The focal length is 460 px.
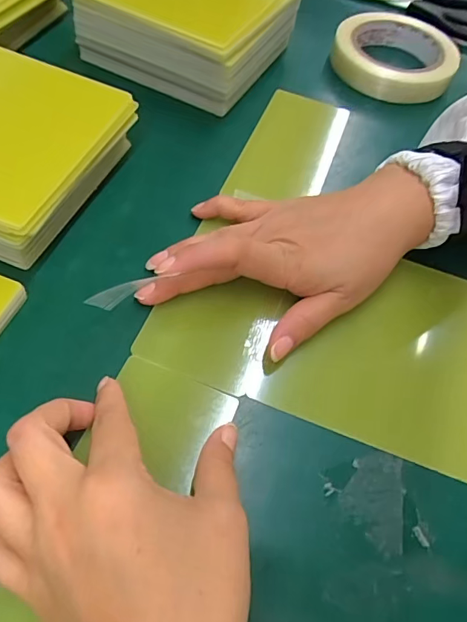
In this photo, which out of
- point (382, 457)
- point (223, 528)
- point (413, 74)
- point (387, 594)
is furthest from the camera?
point (413, 74)

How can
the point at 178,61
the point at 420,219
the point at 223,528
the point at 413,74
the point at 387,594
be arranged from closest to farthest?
1. the point at 223,528
2. the point at 387,594
3. the point at 420,219
4. the point at 178,61
5. the point at 413,74

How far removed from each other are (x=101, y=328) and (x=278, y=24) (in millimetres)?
302

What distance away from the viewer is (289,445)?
237 mm

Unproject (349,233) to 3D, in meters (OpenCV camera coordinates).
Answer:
(0.066, -0.044, 0.265)

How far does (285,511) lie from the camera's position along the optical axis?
21.8 cm

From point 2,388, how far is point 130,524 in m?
0.120

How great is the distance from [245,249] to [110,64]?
247mm

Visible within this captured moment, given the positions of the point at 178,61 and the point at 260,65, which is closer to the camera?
the point at 178,61

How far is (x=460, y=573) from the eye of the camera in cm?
21.3

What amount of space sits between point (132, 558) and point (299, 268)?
0.170 meters

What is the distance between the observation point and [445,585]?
0.210 meters

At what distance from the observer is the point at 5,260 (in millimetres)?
275

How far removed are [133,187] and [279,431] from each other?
196 mm

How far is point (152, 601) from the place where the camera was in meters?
0.147

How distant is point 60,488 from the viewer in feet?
0.563

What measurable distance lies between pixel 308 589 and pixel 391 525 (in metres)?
0.051

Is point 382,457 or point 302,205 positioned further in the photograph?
point 302,205

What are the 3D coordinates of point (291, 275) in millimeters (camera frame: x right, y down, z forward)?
(32, -20, 262)

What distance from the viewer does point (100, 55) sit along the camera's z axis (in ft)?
1.252

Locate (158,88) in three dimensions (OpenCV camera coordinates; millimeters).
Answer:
(-63, -184, 381)

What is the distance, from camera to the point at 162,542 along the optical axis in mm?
157
